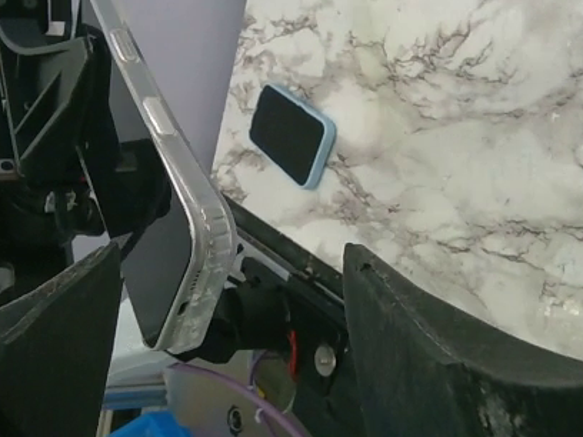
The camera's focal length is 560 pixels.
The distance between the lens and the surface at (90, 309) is 121mm.
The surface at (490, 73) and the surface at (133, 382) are 669mm apart.
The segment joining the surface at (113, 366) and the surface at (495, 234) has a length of 339mm.
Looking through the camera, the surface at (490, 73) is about 402mm away.
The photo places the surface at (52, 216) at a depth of 338mm.
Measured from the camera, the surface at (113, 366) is 500mm away.
